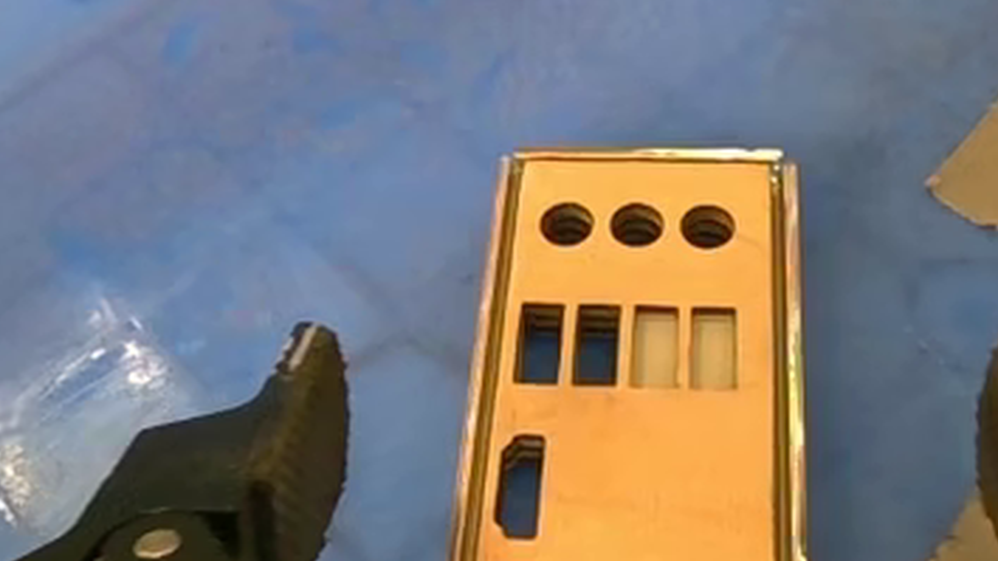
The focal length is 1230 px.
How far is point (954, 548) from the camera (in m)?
0.182
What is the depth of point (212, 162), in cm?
23.5
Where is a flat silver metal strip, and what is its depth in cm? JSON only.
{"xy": [624, 539], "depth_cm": 17.8}
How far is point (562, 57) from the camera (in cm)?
24.6
